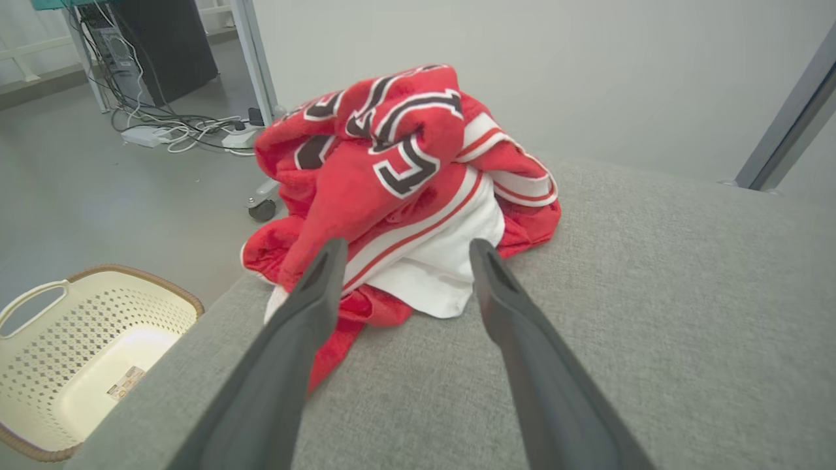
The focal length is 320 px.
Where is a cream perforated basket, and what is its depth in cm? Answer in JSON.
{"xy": [76, 356], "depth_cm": 50.1}
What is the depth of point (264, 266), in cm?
20.5
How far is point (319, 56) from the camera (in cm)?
71.0
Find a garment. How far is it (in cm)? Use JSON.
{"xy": [401, 170], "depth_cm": 11.6}
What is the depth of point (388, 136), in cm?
11.8
